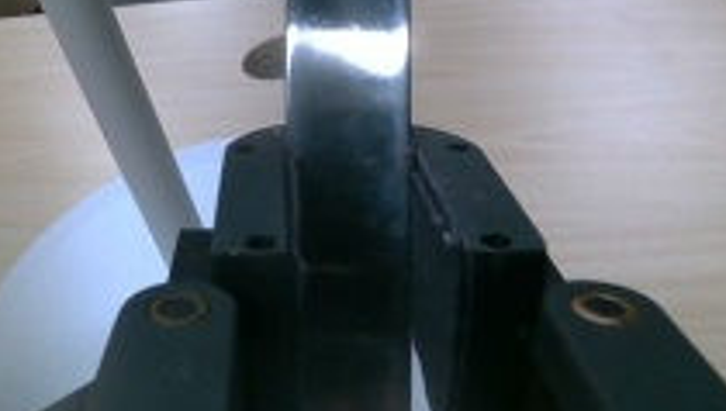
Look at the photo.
Prompt: Any idea how far pixel 544,319 is from the polished handle located at 343,77? Report lengths in meters.
Response: 0.039

Prompt: Tell me if the polished handle located at 343,77 is farther away than pixel 641,105. True or false?
Response: false

Prompt: Is distance camera to pixel 333,264 smaller than 0.23 m? True or false?
Response: true

